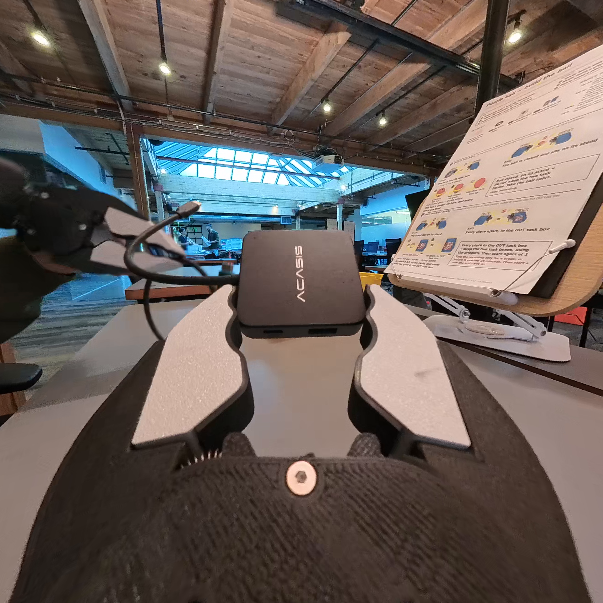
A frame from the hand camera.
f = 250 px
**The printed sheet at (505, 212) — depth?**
38.7 centimetres

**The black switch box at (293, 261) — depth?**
13.0 centimetres

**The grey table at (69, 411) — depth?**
26.1 centimetres

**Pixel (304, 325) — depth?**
11.3 centimetres

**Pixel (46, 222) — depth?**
26.1 centimetres

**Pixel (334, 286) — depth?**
12.3 centimetres

